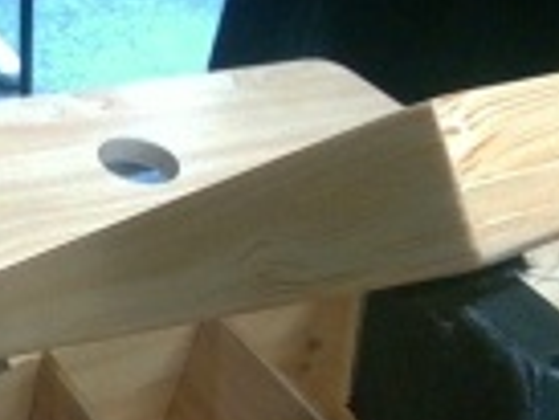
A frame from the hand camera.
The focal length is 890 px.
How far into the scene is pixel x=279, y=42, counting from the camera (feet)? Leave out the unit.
5.1
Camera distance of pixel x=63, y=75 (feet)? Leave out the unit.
5.9
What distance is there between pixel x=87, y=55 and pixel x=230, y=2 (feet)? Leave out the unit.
1.5
